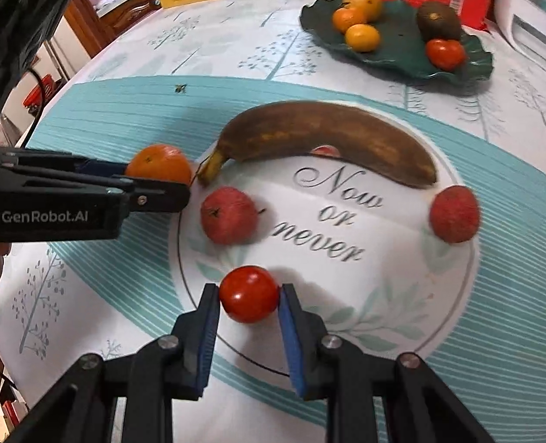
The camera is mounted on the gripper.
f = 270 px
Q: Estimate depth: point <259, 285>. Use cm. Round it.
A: Approximately 11cm.
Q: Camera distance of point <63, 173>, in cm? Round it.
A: It's roughly 9cm from the lens.
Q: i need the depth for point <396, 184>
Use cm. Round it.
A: The camera is 16cm from point <396, 184>.
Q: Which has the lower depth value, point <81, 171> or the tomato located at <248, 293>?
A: The tomato located at <248, 293> is the nearer one.
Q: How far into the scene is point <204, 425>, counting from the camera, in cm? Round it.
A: Depth: 11cm.
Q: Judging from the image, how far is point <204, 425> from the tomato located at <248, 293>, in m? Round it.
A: I'd say 0.08m.
